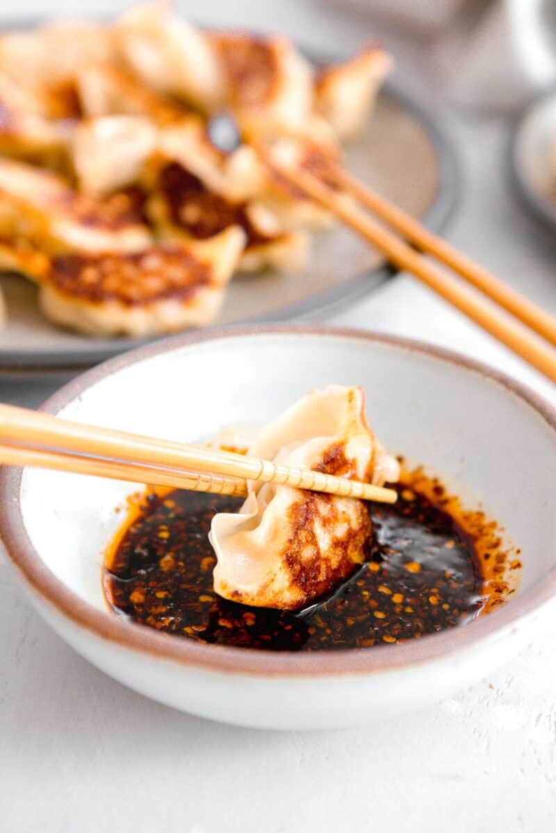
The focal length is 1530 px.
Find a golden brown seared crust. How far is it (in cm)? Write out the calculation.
Position in the image: (130, 275)
Endpoints: (46, 278), (210, 274)
Size in pixels = √((210 - 46)² + (278 - 274)²) = 164 px
Real size ≈ 6.3 cm
Depth = focal length × real size / size in pixels = 1530 × 6.3 / 164 = 58.8 cm
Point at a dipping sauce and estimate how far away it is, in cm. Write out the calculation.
Position in the image: (363, 611)
Endpoints: (103, 580), (517, 570)
Size in pixels = √((517 - 103)² + (580 - 570)²) = 414 px
Real size ≈ 11.5 cm
Depth = focal length × real size / size in pixels = 1530 × 11.5 / 414 = 42.5 cm
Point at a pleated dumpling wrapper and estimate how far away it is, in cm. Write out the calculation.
Position in the image: (299, 520)
Endpoints: (254, 604), (359, 388)
Size in pixels = √((359 - 254)² + (604 - 388)²) = 240 px
Real size ≈ 6.7 cm
Depth = focal length × real size / size in pixels = 1530 × 6.7 / 240 = 42.7 cm
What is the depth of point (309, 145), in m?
0.710
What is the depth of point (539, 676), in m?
0.431
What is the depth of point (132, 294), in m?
0.583
